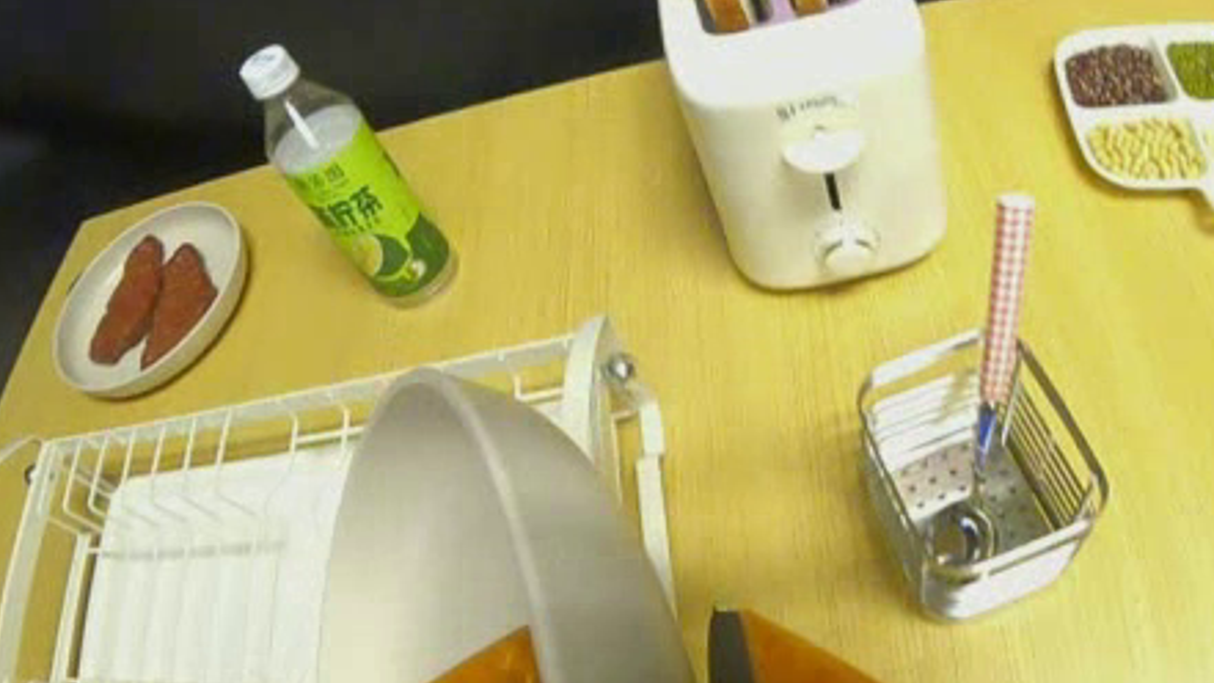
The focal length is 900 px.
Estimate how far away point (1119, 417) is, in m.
0.387
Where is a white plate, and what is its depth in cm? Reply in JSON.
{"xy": [191, 224], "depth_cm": 69.0}
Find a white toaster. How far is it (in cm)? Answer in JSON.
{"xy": [805, 86], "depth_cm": 38.3}
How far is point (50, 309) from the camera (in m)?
0.705
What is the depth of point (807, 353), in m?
0.467
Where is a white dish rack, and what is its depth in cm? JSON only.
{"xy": [155, 618], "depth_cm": 43.5}
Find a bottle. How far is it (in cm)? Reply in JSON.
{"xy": [315, 136], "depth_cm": 46.9}
